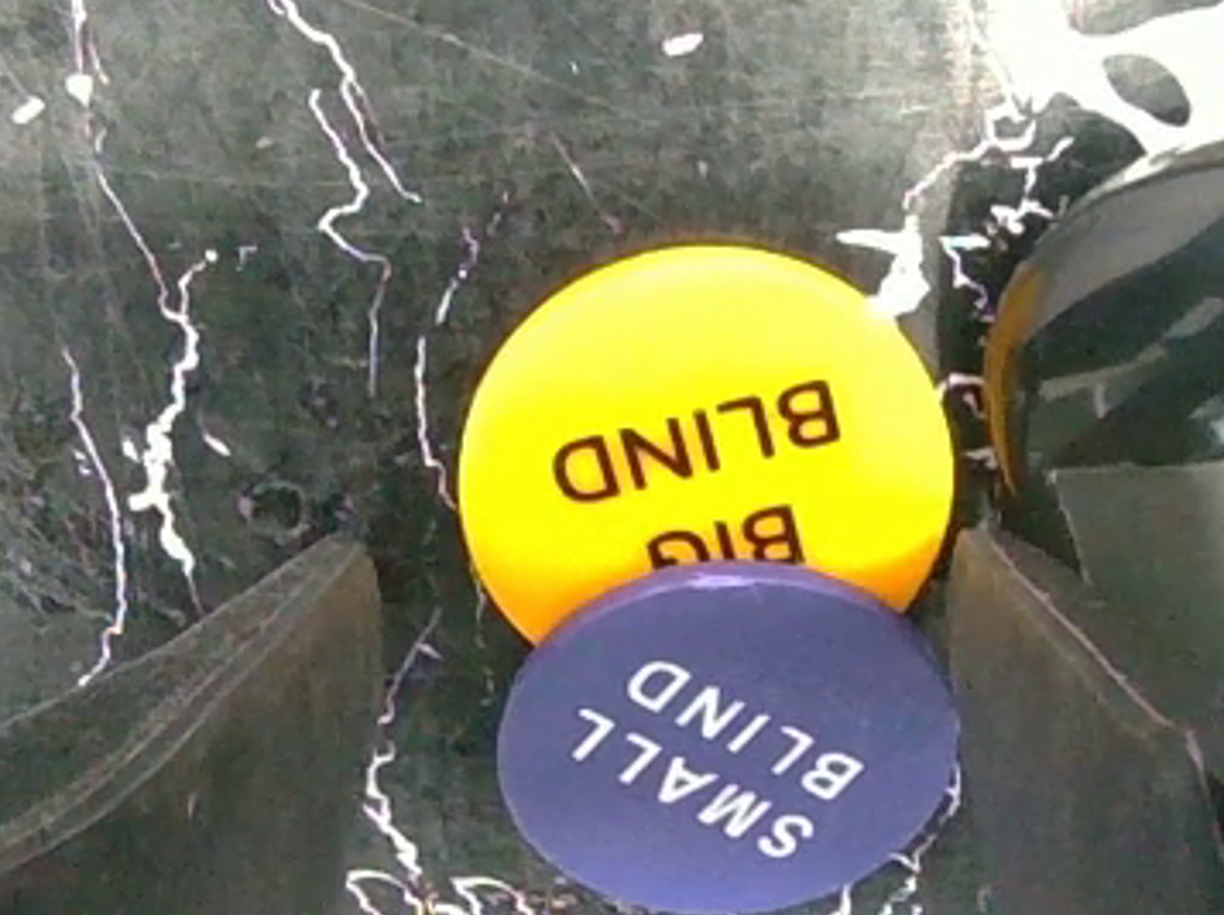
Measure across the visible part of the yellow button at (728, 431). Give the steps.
Physical size: about 4.7 cm
Opposite edges: (460, 457), (941, 412)
Size in pixels = sqrt((941 - 460)^2 + (457 - 412)^2) = 483 px
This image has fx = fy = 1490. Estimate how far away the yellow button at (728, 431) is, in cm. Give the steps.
Depth = focal length * physical size / size in pixels = 1490 * 4.7 / 483 = 14.5 cm
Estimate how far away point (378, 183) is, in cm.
13.8
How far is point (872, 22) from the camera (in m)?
0.134
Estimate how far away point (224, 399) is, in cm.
14.5
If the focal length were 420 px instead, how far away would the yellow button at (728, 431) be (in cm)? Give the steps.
Depth = focal length * physical size / size in pixels = 420 * 4.7 / 483 = 4.1 cm
